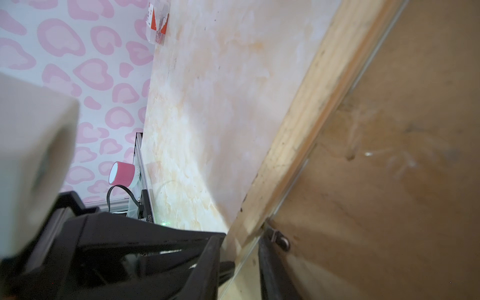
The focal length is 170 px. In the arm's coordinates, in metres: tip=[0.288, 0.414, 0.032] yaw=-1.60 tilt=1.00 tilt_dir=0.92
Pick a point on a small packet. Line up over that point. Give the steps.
Small packet: pixel (157, 32)
Where the gripper would land: (244, 243)
Gap right in the image ≈ -0.244 m
Gap up in the image ≈ 0.260 m
Image right, in the arm's axes = (cos(yaw), sin(yaw)) = (cos(-1.60), sin(-1.60)) = (-0.029, -1.000)
Image up, in the arm's axes = (-sin(yaw), cos(yaw)) = (1.000, -0.029)
Move = gap right × image right + gap up × image up = -0.244 × (-0.029, -1.000) + 0.260 × (1.000, -0.029) = (0.267, 0.236) m
New position = tip + move = (0.288, 0.414) + (0.267, 0.236) = (0.555, 0.650) m
Length of the move = √(0.267² + 0.236²) = 0.356 m
Lined up to begin with (within 0.02 m)? 0.356 ≥ 0.02, so no
